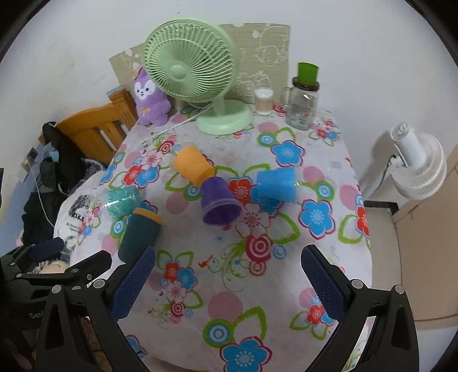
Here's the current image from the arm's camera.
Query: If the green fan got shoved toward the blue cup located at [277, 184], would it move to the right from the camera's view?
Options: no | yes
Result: yes
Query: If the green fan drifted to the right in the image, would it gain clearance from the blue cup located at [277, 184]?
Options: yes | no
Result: no
